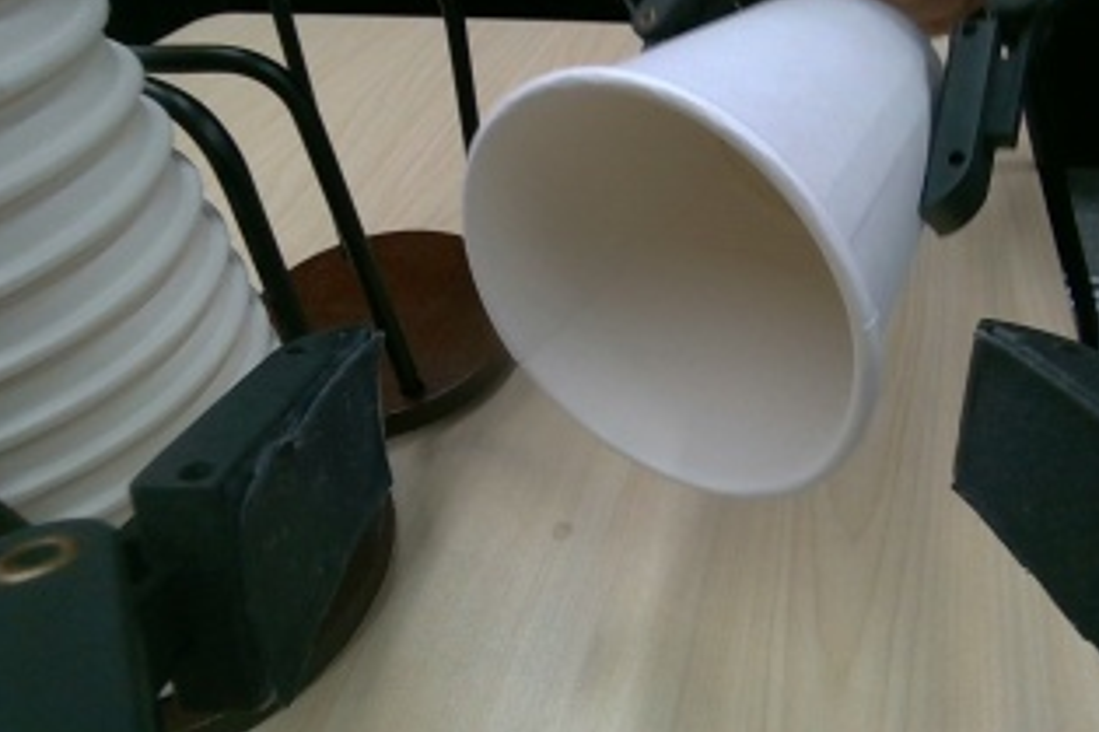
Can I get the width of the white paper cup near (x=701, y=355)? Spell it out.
Eight centimetres.
